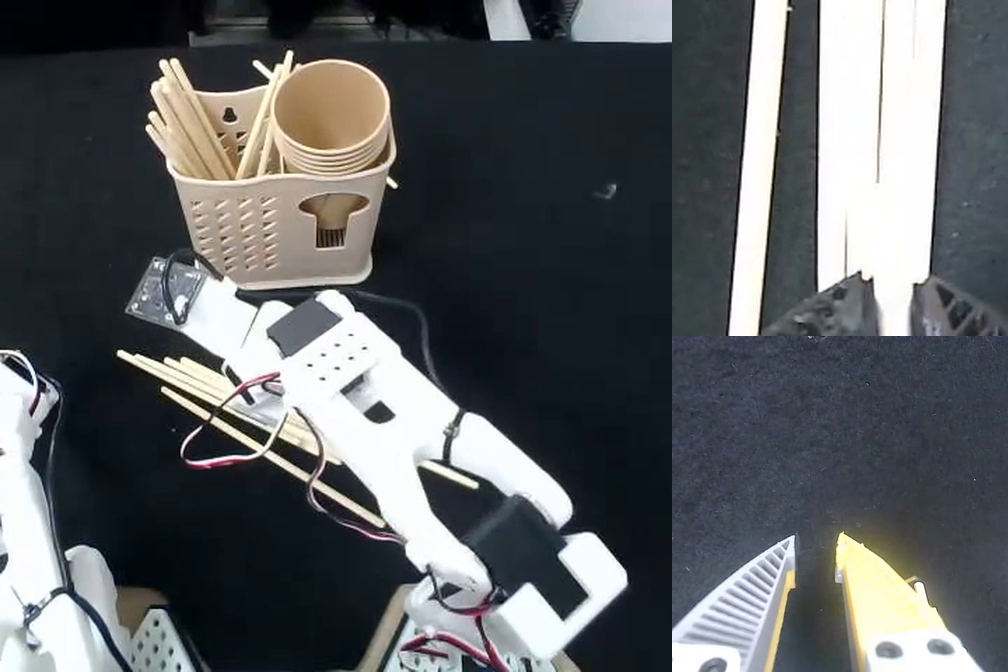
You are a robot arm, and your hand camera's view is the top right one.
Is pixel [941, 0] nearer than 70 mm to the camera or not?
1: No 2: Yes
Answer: 1
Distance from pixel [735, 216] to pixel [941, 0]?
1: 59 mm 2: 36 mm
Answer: 1
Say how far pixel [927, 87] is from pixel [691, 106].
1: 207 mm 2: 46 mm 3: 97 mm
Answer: 2
